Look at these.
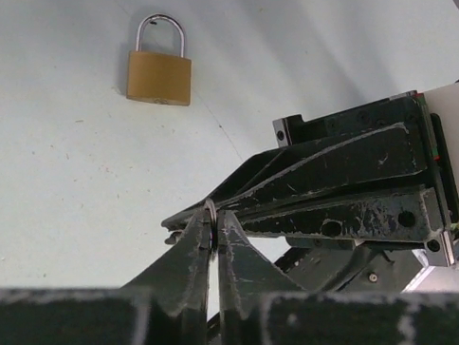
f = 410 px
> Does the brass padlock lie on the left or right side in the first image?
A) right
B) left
B
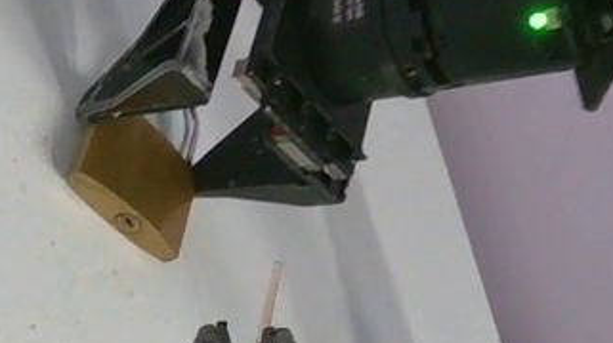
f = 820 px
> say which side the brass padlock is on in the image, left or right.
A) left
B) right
A
